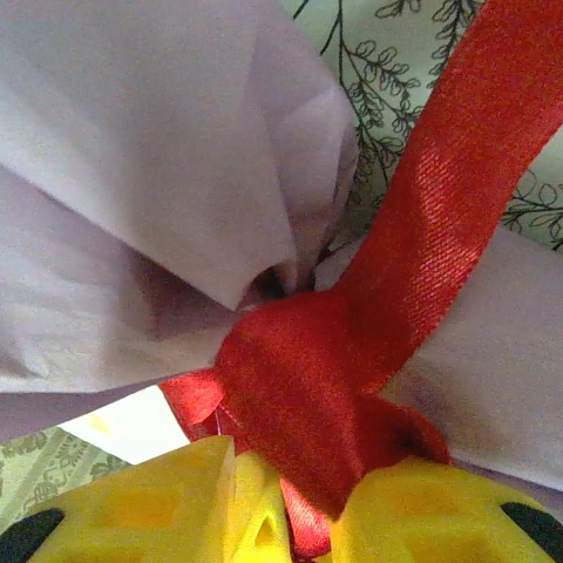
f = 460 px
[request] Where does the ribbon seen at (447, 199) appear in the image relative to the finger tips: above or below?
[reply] Above.
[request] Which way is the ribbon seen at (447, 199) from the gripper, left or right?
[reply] Right.
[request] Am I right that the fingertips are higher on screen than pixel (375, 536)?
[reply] Yes.
